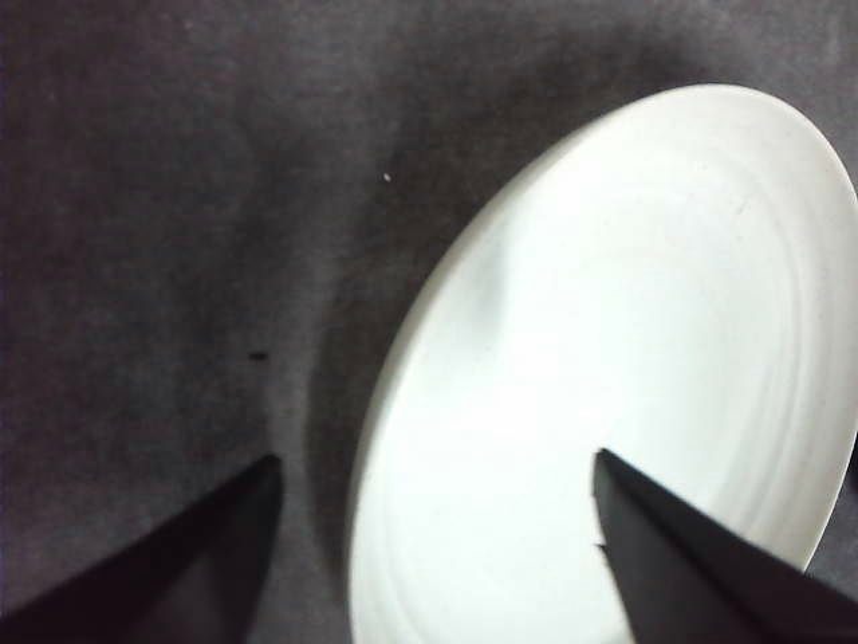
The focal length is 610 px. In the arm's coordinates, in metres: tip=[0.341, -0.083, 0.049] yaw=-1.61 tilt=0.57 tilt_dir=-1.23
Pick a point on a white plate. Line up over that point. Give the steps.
White plate: pixel (648, 301)
Spot straight below the gripper: (397, 438)
Error right in the picture ≈ 0.086 m
Error up in the picture ≈ 0.026 m
Picture right, in the arm's axes = (cos(yaw), sin(yaw)) = (cos(-1.61), sin(-1.61)) = (-0.039, -0.999)
Picture up, in the arm's axes = (-sin(yaw), cos(yaw)) = (0.999, -0.039)
Move = error right × picture right + error up × picture up = 0.086 × (-0.039, -0.999) + 0.026 × (0.999, -0.039) = (0.023, -0.087) m
Goal = tip + move = (0.341, -0.083) + (0.023, -0.087) = (0.364, -0.170) m
Distance to move = √(0.023² + (-0.087)²) = 0.090 m
Lined up already (within 0.02 m)? 0.090 ≥ 0.02, so no
